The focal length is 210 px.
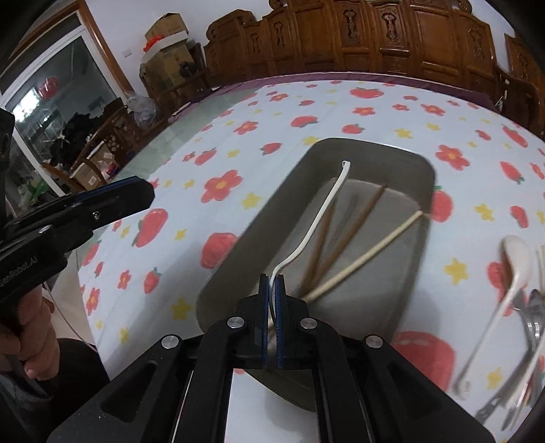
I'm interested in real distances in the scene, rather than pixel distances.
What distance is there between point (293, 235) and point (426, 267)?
0.13 metres

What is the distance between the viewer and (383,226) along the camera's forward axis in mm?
176

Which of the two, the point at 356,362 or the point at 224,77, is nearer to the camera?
the point at 356,362

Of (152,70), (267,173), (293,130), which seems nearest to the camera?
(267,173)

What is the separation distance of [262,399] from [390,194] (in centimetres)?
22.4

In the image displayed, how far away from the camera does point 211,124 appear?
0.50 metres

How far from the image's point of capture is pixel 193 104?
1.28 m

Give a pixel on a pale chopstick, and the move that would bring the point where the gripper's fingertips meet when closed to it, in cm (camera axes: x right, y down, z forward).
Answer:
(368,254), offset (8.2, -1.6, 3.6)

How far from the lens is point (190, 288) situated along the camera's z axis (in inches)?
8.16

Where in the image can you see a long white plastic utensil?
[323,211]

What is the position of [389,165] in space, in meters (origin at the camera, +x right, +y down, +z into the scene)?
(0.116, -0.063, 0.177)

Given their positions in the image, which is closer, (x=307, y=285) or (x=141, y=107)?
(x=307, y=285)

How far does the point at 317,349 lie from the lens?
6.3 centimetres

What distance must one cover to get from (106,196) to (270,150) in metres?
0.27

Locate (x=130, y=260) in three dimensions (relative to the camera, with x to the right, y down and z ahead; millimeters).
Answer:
(-219, 48, 272)

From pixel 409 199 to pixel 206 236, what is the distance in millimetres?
233

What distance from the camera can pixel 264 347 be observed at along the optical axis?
70 mm

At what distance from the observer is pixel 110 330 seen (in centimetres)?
20.3

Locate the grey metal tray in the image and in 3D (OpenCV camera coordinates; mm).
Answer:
(422, 170), at (135, -53, 147)

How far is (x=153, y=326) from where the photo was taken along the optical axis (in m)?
0.19
